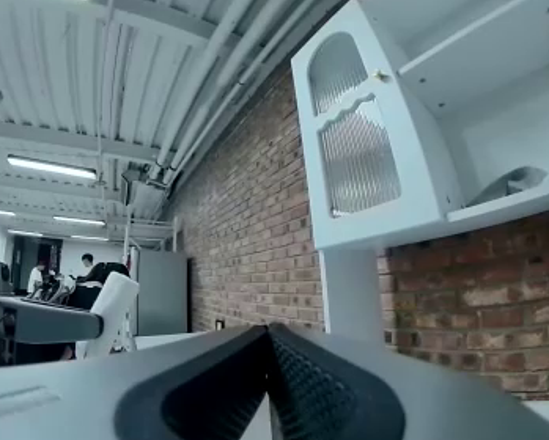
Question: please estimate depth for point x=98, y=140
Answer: 2.16 metres or so.

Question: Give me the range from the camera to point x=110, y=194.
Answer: 3.76 metres from the camera.

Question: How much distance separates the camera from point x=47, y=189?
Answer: I'd say 3.12 metres.

